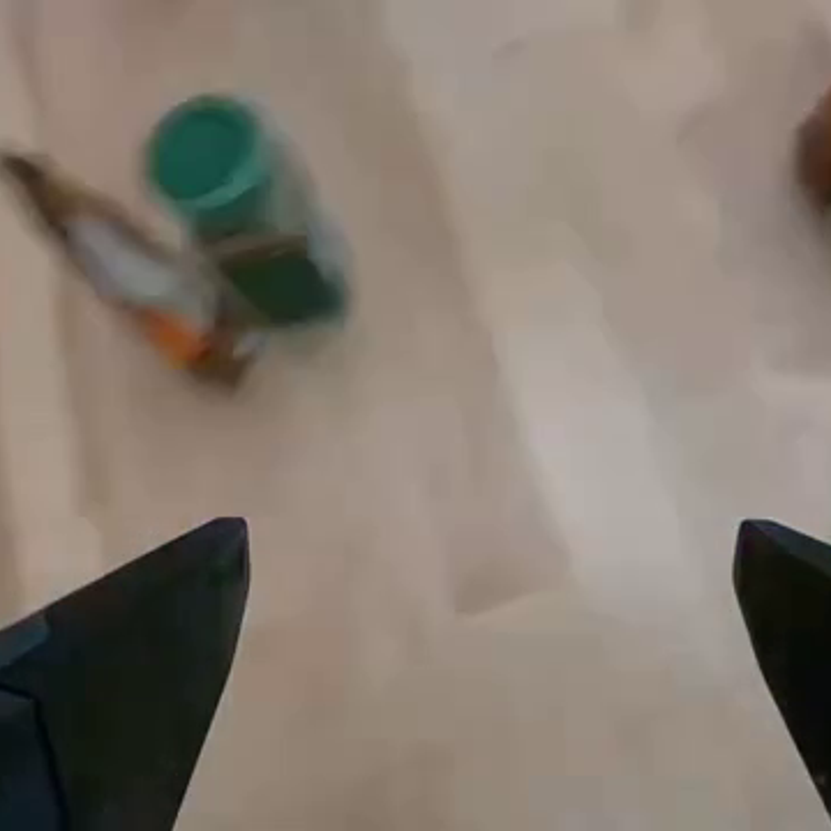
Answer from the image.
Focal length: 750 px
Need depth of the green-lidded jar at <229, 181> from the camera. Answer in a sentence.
As far as I can tell, the green-lidded jar at <229, 181> is 0.241 m from the camera.
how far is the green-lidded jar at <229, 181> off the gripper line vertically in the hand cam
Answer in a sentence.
Relative to where the jaws point in the wrist view, the green-lidded jar at <229, 181> is 0.042 m up.
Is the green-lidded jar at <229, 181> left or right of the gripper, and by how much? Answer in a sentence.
Lining my fingers up with the green-lidded jar at <229, 181> takes a sideways move of 0.073 m left.
